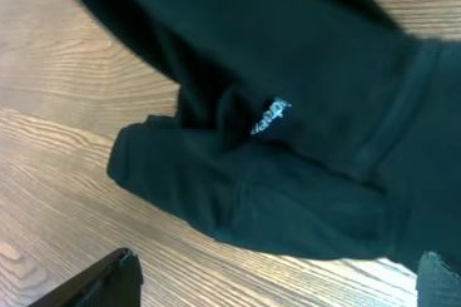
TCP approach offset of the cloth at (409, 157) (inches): 6.0
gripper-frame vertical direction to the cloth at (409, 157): down
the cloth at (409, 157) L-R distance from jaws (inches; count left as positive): -3.2
